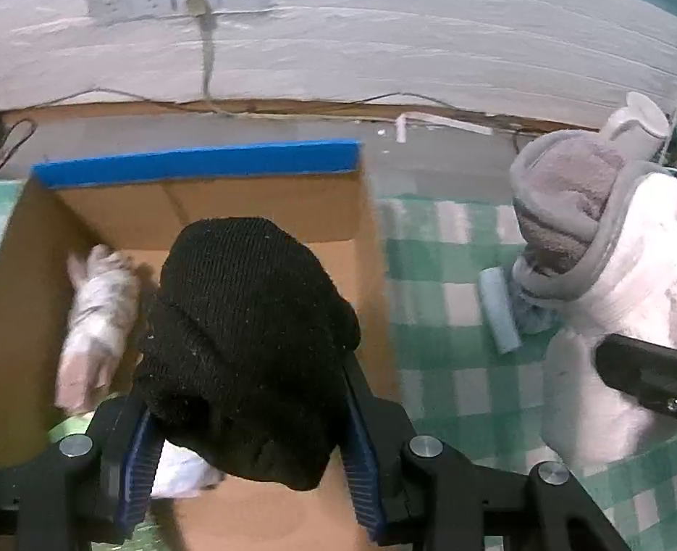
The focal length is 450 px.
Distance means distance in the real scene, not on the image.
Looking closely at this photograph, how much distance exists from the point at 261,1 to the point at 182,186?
22.95 inches

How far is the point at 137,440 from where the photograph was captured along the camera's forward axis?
7.7 cm

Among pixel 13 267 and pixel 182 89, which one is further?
pixel 182 89

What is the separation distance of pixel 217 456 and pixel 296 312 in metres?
0.039

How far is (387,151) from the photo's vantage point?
2.922ft

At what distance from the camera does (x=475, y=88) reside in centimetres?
86.2

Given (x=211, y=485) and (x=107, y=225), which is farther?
(x=107, y=225)

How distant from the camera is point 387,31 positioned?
738 millimetres

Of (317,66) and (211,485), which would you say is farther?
(317,66)

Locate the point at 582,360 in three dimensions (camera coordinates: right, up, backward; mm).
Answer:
(87, -30, -138)

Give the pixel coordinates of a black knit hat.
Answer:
(242, 345)

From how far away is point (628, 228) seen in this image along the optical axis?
0.111 metres

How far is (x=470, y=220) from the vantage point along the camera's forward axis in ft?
1.202

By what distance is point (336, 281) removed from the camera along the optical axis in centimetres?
32.7

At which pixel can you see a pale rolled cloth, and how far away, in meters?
(99, 323), 0.257 meters

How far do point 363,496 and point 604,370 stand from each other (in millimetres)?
99

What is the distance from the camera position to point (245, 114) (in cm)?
89.4

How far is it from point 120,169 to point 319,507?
0.826 feet

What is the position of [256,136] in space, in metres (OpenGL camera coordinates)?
(-0.163, 0.285, -0.871)

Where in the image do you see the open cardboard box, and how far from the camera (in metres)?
[193, 185], 0.269 metres
